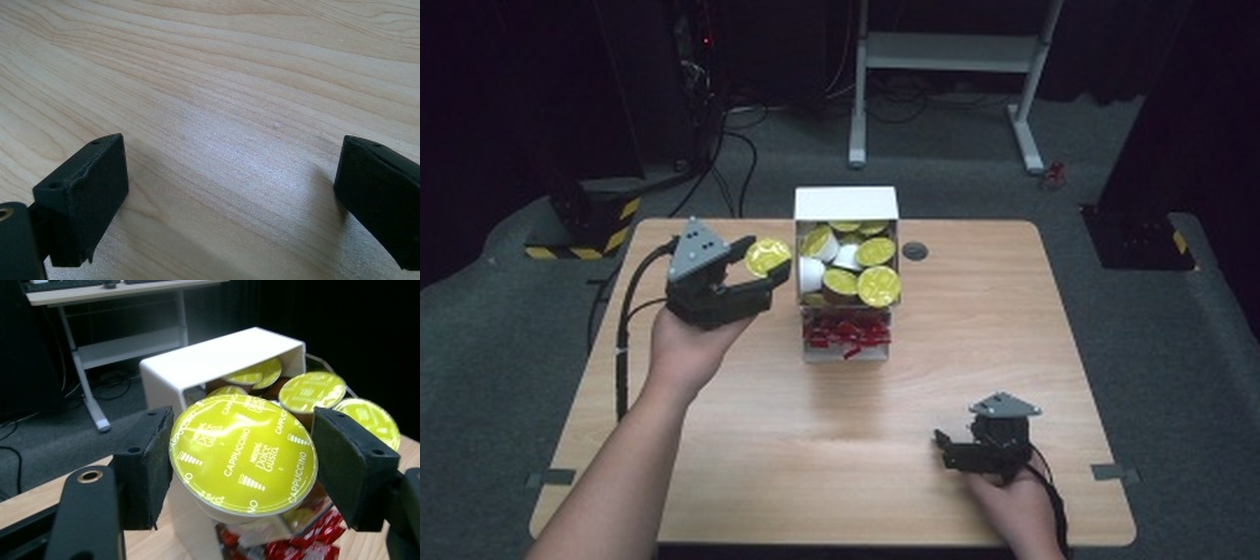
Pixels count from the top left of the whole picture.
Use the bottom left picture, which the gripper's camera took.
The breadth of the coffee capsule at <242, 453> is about 5 cm.
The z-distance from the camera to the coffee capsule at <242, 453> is 9 cm.
